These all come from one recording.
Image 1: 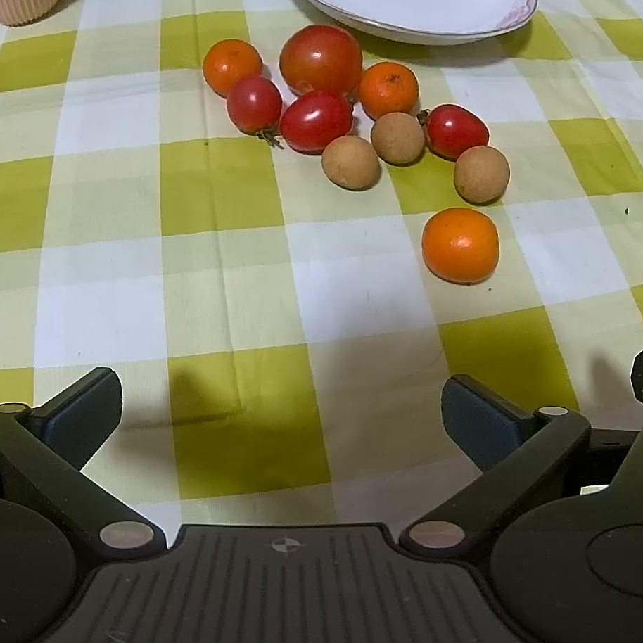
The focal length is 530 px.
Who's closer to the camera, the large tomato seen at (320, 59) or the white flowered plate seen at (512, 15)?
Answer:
The large tomato
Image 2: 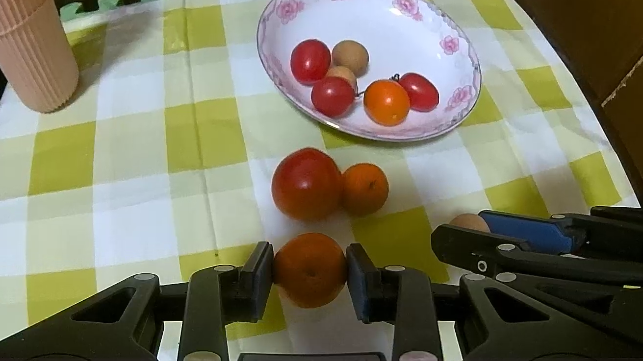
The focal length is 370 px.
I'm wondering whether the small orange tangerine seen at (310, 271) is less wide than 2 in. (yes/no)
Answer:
Yes
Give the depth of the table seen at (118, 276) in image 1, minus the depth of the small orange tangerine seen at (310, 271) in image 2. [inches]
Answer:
3.1 in
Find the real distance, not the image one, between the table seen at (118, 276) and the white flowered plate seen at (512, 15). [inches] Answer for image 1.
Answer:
11.2 in
